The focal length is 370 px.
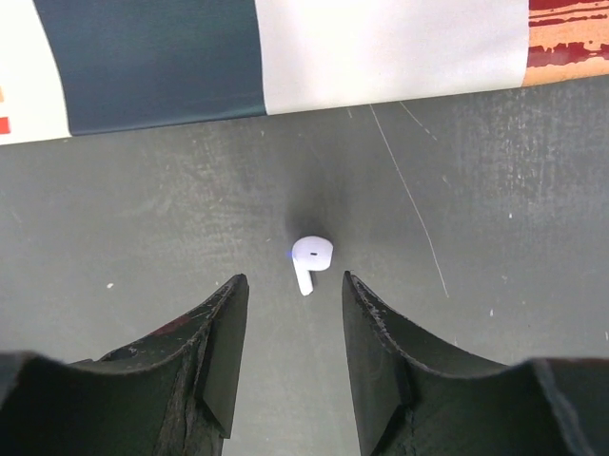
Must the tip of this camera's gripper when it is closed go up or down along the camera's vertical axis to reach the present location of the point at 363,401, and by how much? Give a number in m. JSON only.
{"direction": "down", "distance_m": 0.025}

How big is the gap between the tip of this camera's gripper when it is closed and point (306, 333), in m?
0.056

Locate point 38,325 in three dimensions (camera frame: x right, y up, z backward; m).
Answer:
(-0.163, -0.058, -0.226)

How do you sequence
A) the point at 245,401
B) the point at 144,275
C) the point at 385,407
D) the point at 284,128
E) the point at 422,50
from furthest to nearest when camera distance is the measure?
the point at 245,401
the point at 144,275
the point at 284,128
the point at 422,50
the point at 385,407

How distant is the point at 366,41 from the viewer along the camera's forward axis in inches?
5.25

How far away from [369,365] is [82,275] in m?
0.180

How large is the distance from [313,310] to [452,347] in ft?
0.364

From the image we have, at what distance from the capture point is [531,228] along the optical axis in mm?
153

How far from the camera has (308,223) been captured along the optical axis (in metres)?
0.169

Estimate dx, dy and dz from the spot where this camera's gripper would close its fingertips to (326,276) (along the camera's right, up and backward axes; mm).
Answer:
(14, -2, -29)

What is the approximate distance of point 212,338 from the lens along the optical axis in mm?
86

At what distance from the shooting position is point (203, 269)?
0.189 metres

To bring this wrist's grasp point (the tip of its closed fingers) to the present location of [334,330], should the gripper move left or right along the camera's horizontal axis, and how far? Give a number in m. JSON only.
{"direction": "right", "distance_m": 0.019}

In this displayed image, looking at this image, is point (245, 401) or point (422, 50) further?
point (245, 401)

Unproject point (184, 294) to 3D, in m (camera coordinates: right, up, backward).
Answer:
(-0.064, -0.034, -0.197)

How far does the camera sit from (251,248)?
7.05 inches

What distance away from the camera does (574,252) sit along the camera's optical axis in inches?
6.06

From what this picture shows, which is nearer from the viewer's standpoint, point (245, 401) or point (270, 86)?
point (270, 86)

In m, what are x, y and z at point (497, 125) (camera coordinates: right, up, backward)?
(0.073, 0.040, -0.140)

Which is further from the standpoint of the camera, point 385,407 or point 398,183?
point 398,183

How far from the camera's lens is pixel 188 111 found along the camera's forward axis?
0.155 meters

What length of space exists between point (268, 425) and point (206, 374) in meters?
0.171

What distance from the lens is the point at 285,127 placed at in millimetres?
154

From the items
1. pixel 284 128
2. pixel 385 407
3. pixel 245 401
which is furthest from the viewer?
pixel 245 401

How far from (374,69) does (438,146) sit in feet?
0.128

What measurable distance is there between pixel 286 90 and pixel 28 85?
0.388 ft

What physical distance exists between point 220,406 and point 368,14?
0.134 meters
